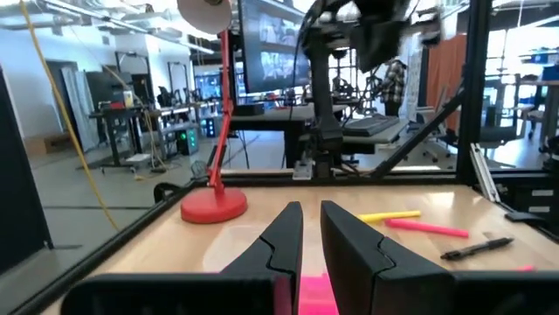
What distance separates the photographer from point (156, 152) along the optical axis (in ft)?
14.687

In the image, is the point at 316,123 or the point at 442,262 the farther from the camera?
the point at 316,123

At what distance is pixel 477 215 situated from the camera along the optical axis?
1.827 feet

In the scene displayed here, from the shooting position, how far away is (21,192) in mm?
2104

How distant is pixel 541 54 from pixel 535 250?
4.771m

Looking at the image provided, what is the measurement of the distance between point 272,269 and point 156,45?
593.4 cm

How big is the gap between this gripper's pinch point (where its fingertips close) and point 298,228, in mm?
29

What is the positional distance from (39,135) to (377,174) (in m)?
5.640

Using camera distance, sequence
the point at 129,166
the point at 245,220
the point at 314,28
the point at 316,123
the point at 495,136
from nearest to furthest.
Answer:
the point at 245,220 → the point at 314,28 → the point at 316,123 → the point at 495,136 → the point at 129,166

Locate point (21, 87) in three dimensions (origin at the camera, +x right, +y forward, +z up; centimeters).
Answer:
(-399.0, 428.8, 112.4)

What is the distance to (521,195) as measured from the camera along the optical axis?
708 millimetres

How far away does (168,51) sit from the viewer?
5.227 metres

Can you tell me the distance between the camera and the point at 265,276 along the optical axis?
3.5 cm

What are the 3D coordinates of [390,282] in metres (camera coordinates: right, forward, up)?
(0.020, 0.052, -0.022)

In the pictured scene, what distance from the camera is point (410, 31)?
15.64 inches

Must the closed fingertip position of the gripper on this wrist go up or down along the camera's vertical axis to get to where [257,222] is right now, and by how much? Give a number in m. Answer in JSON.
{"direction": "down", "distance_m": 0.107}

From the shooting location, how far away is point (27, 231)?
213.7cm

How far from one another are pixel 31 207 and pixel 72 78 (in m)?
3.214

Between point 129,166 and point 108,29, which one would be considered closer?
point 129,166

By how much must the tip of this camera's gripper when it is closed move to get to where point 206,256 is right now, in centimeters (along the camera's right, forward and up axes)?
(-13.4, 35.5, -13.9)

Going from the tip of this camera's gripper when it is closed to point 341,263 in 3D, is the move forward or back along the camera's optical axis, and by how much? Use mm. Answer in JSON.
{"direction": "back", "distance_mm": 30}

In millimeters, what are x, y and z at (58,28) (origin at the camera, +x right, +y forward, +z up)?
(-3567, 4460, 2103)

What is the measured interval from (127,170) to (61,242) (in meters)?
2.229

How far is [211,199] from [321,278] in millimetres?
361

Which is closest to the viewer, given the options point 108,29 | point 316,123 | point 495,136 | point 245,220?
point 245,220

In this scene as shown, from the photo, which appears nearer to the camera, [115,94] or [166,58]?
[115,94]

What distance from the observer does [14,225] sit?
6.694 feet
